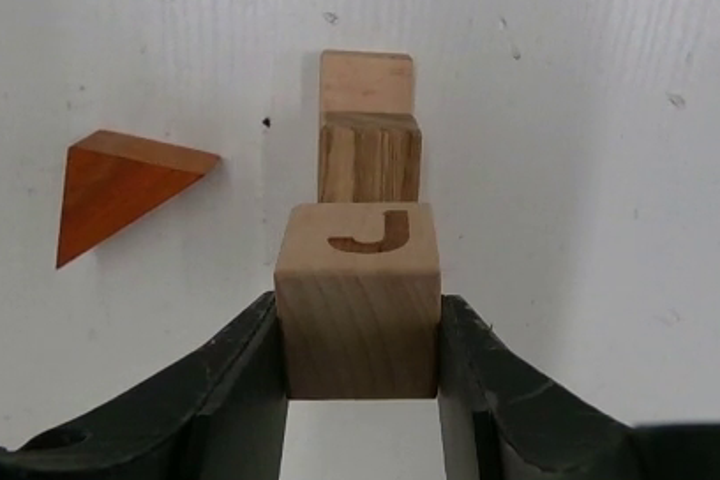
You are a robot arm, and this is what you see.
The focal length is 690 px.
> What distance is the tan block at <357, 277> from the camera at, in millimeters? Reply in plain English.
Looking through the camera, the tan block at <357, 277> is about 122 millimeters away.
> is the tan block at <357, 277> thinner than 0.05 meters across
yep
